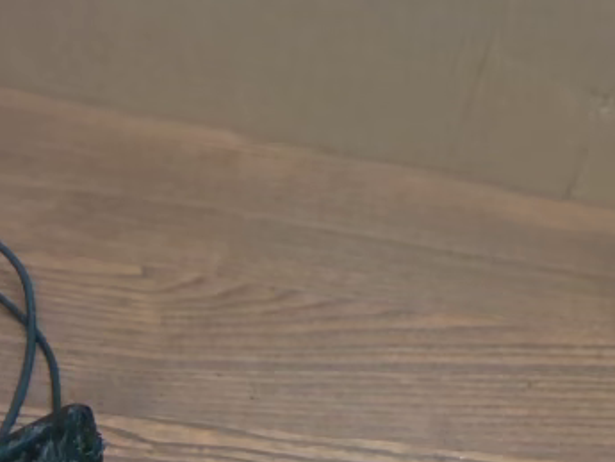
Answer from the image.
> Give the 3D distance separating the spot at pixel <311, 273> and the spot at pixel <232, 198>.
112 millimeters
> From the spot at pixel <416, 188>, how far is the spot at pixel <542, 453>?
319 millimeters
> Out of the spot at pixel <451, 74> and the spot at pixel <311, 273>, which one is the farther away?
the spot at pixel <451, 74>
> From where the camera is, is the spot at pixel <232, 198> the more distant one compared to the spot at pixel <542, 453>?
yes
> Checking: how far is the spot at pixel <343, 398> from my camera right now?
325 millimeters
